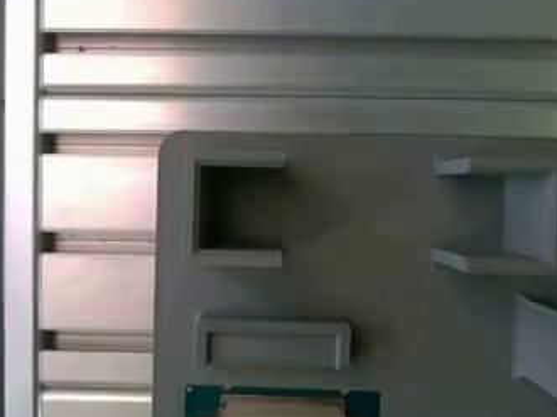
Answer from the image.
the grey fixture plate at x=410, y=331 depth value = 10.5 in
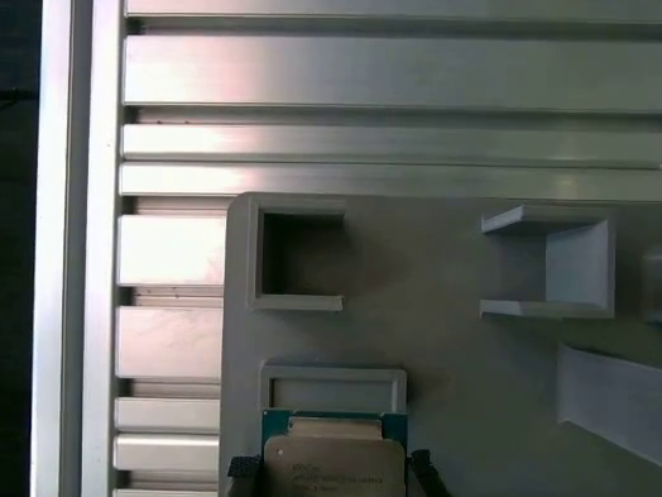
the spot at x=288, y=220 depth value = 7.5 in
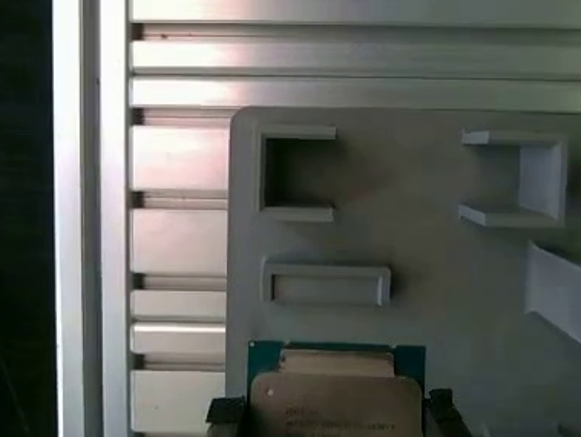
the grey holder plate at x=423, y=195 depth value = 11.2 in
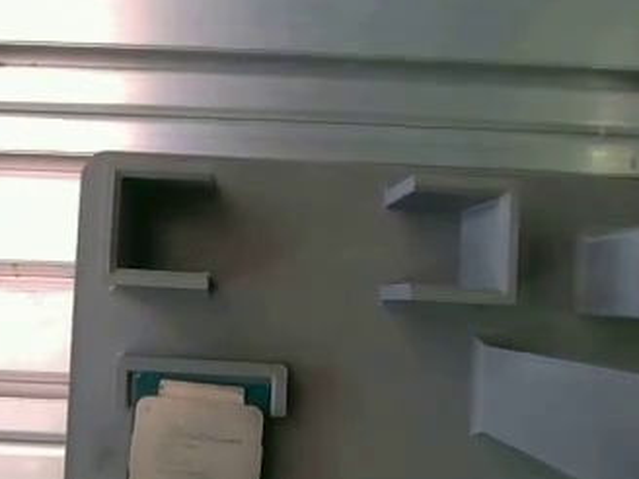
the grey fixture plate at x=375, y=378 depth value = 10.8 in
